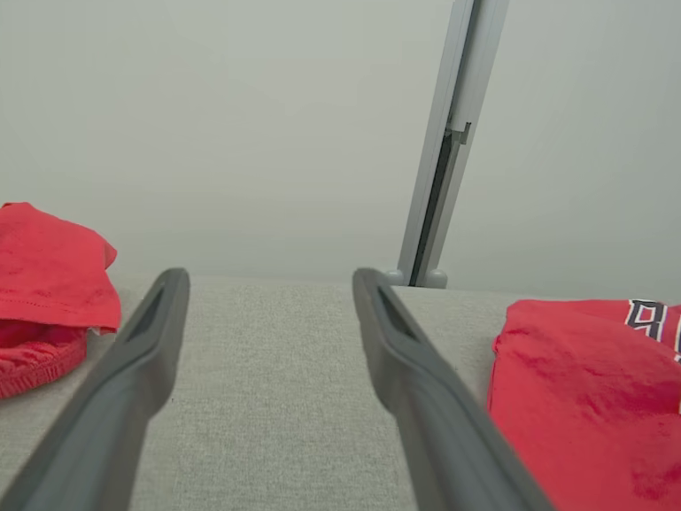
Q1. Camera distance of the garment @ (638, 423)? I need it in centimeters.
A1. Roughly 27 cm from the viewpoint.

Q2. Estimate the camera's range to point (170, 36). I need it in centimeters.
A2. Looks like 57 cm.

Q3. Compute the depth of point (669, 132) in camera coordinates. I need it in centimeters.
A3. Somewhere near 75 cm.

